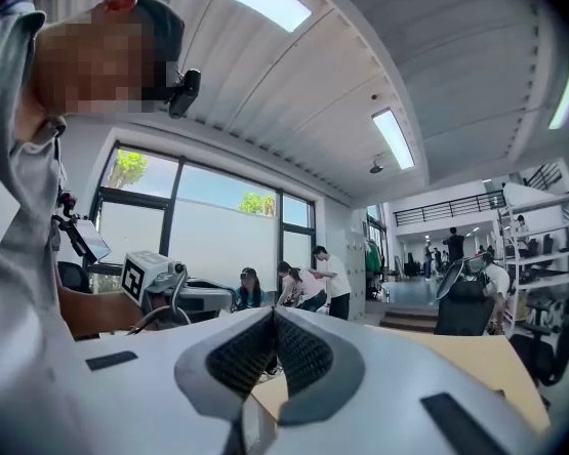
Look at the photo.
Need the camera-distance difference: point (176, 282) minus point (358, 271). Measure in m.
-2.66 m.
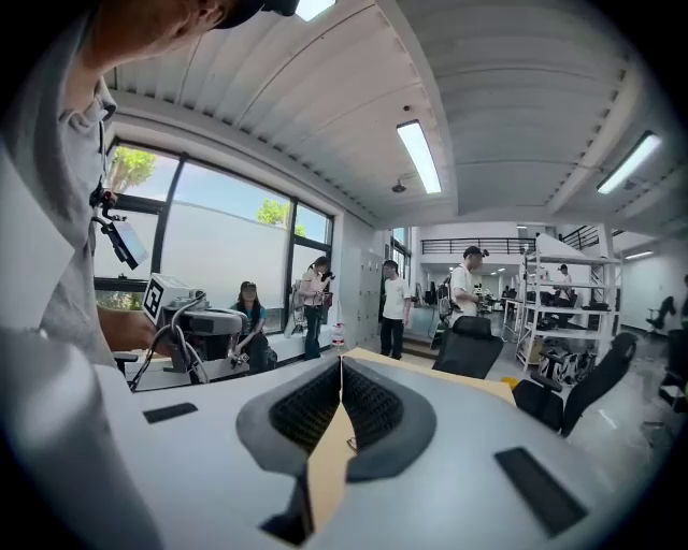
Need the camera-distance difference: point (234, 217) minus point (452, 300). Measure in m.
0.24 m.
